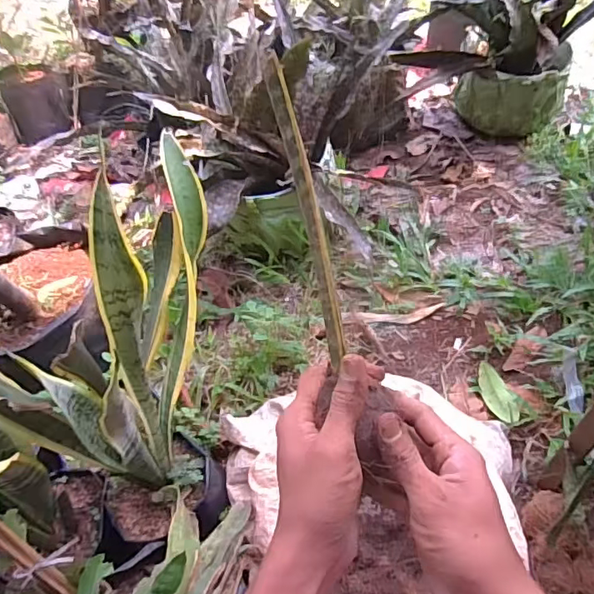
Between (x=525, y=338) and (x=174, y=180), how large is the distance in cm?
72.2

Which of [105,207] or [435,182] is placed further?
[435,182]

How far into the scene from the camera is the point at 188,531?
62.5 centimetres

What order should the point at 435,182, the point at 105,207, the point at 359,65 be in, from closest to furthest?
1. the point at 105,207
2. the point at 359,65
3. the point at 435,182

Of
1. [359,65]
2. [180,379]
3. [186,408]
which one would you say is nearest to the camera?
[180,379]

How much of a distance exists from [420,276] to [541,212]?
0.41 m

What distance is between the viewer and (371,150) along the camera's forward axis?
1.40 m

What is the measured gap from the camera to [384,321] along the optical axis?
103.1 centimetres

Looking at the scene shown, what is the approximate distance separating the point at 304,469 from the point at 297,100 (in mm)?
911

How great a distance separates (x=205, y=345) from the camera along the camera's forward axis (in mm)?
991

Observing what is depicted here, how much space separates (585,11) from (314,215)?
1347mm

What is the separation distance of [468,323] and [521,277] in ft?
0.61

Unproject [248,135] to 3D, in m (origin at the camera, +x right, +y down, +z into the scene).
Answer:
(-0.093, -0.321, 1.010)

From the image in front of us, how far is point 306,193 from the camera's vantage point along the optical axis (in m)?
0.29

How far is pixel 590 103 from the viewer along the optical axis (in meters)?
1.50

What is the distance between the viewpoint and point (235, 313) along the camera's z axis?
42.62 inches

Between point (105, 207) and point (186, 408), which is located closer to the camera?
point (105, 207)

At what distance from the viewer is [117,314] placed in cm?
51.3

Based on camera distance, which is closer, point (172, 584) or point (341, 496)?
point (341, 496)

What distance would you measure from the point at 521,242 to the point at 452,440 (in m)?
0.95

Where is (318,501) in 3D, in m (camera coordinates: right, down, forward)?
(0.013, 0.112, 0.279)

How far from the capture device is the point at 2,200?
1484mm

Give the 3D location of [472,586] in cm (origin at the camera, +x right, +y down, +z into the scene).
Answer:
(9.3, 15.3, 26.2)
